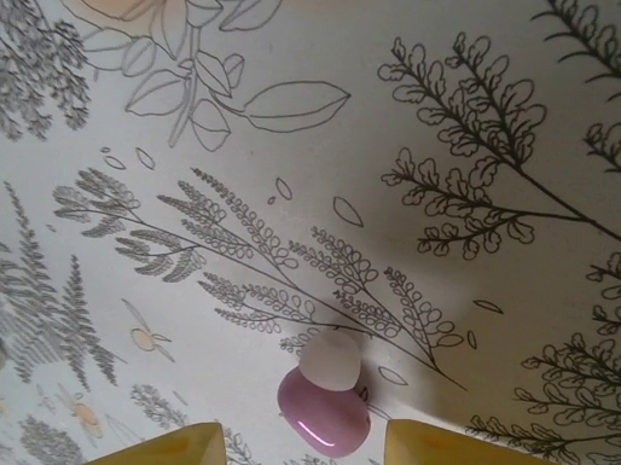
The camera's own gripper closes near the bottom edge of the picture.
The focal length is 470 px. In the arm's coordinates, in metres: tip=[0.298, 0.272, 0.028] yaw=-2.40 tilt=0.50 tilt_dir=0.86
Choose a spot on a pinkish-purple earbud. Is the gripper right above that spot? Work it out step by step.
Pinkish-purple earbud: at (324, 413)
Spot straight below the gripper: (316, 426)
Offset right in the image ≈ 0.001 m
Offset up in the image ≈ 0.003 m
Image right, in the arm's axes = (cos(yaw), sin(yaw)) = (cos(-2.40), sin(-2.40)) = (-0.737, -0.675)
Image up, in the arm's axes = (-sin(yaw), cos(yaw)) = (0.675, -0.737)
Move = offset right × image right + offset up × image up = 0.001 × (-0.737, -0.675) + 0.003 × (0.675, -0.737) = (0.001, -0.003) m
New position = tip + move = (0.298, 0.272) + (0.001, -0.003) = (0.299, 0.269) m
Length of the move = √(0.001² + (-0.003)²) = 0.003 m
Lined up (within 0.02 m)? 0.003 < 0.02, so yes
